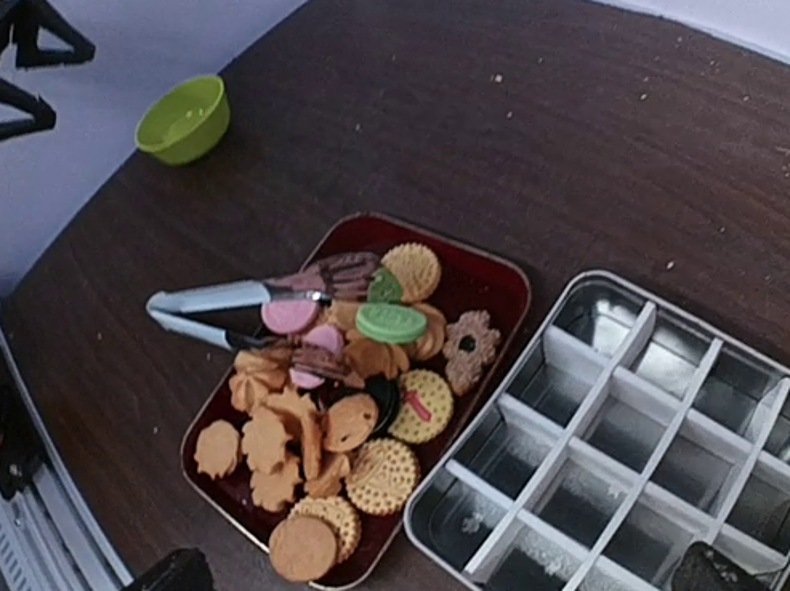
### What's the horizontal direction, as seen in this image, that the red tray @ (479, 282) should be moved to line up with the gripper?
left

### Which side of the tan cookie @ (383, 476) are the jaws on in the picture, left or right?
right

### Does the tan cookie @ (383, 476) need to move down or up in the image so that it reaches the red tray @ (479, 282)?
up

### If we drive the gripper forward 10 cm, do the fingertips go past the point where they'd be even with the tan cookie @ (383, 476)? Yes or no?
No

